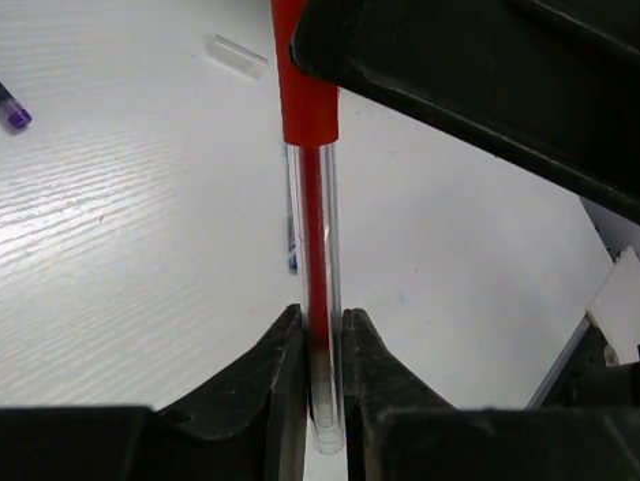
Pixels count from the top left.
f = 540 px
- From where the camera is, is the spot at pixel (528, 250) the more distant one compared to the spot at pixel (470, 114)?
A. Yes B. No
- A
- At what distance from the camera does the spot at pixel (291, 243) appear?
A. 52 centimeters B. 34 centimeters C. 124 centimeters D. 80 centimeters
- B
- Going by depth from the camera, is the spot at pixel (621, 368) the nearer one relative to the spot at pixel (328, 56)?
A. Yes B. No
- B
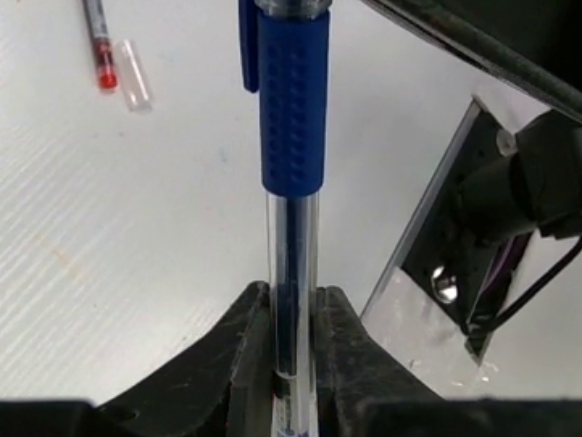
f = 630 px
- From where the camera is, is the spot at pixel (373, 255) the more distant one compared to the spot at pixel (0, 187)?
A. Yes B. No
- A
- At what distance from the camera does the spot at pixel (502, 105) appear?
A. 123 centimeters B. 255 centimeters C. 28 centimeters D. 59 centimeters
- D
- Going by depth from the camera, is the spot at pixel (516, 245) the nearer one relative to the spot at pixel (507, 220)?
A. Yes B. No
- B
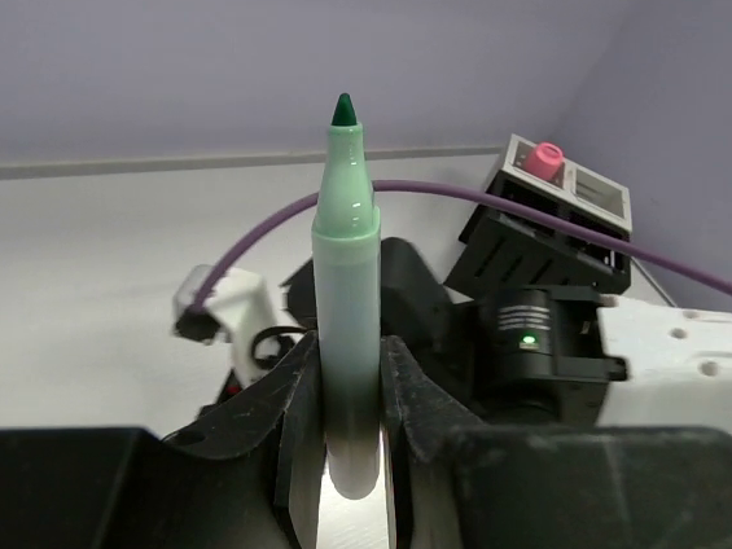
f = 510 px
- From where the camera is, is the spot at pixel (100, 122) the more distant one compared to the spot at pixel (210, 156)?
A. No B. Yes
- A
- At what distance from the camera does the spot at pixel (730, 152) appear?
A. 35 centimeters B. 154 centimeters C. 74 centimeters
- C
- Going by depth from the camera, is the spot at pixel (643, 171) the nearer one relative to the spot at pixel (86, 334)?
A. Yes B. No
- B
